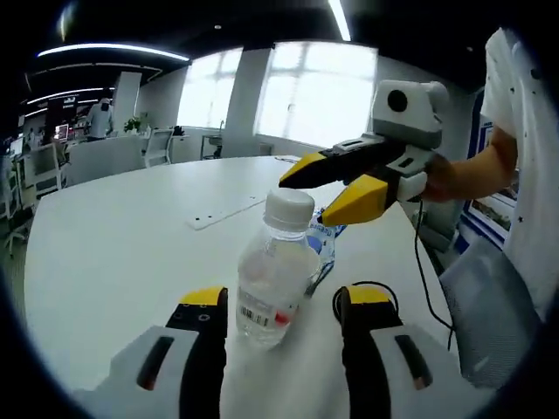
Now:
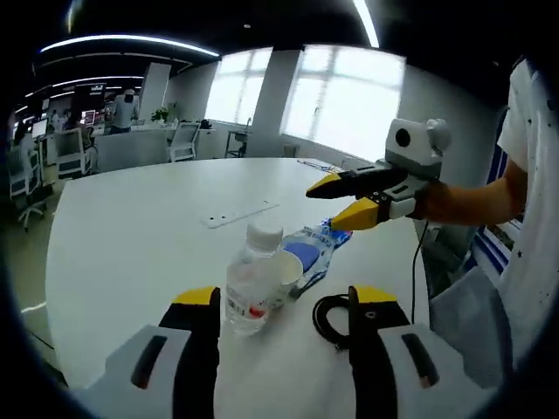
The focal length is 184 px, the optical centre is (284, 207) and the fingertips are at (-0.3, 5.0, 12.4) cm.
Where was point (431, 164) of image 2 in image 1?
[436, 131]
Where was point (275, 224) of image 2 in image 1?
[302, 193]
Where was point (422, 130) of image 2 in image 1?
[420, 91]
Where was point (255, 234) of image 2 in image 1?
[280, 206]
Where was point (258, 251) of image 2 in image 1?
[285, 231]
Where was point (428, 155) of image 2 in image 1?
[431, 121]
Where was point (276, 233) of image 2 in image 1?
[308, 204]
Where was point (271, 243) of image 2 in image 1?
[302, 218]
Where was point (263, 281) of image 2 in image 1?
[287, 275]
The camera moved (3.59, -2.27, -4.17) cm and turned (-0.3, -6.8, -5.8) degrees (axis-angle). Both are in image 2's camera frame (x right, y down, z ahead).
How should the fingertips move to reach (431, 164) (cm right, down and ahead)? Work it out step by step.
Same point in image 1: (436, 131)
Lens distortion: too large to triangulate
Depth ≈ 15.8 cm
Right of the camera ≈ 16.9 cm
Down from the camera ≈ -4.9 cm
From the fingertips = (right, down, depth) - fingertips = (16.9, -4.9, 15.8) - (-0.3, 5.0, 12.4) = (17.2, -9.9, 3.4) cm
Between the fingers? no
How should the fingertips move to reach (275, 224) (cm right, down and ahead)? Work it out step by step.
Same point in image 1: (302, 193)
Lens distortion: small
Corrected for the turn = (302, 193) rotated by (0.3, 6.8, 5.8) degrees = (326, 195)
Disparity in x = 326 - 275 = 51 px
Pixels from centre = 326 - 284 = 42 px
Depth = (focal length · move right - pixels from centre · move ahead) / disparity = (184 · 3.59 - 42 · (-4.17)) / 51 = (660.56 - (-175.14)) / 51 = 835.7 / 51 = 16.4 cm
Right of the camera = (x - centre x) · depth / focal length = (275 - 284) · 16.4 / 184 = -0.8 cm
Down from the camera = (y - centre y) · depth / focal length = (224 - 207) · 16.4 / 184 = 1.5 cm
From the fingertips = (right, down, depth) - fingertips = (-0.8, 1.5, 16.4) - (-0.3, 5.0, 12.4) = (-0.5, -3.5, 4.0) cm
Between the fingers? no
